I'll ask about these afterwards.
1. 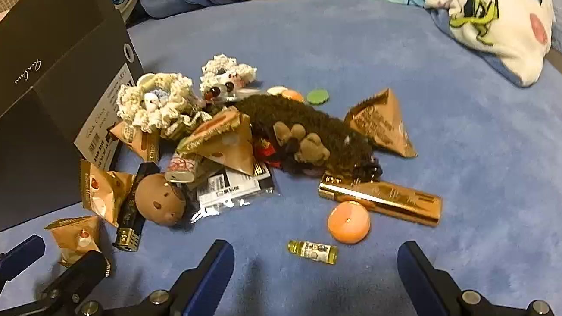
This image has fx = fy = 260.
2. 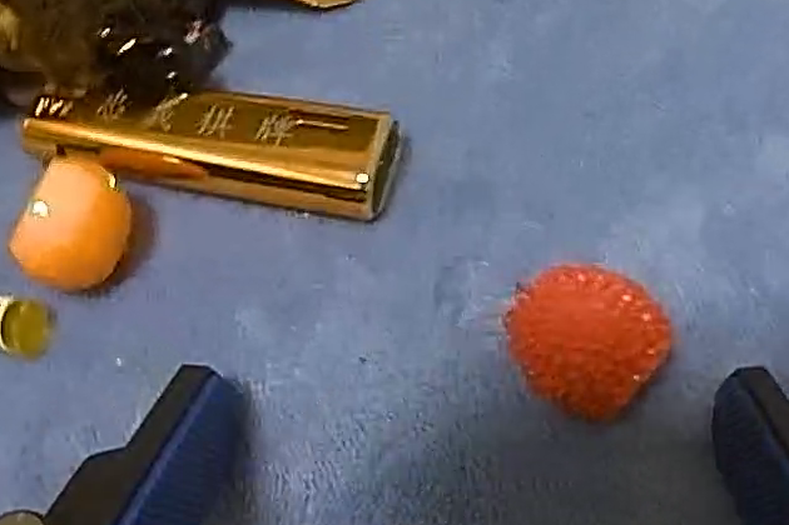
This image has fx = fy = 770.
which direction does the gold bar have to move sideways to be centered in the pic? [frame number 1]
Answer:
left
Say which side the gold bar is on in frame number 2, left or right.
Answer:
left
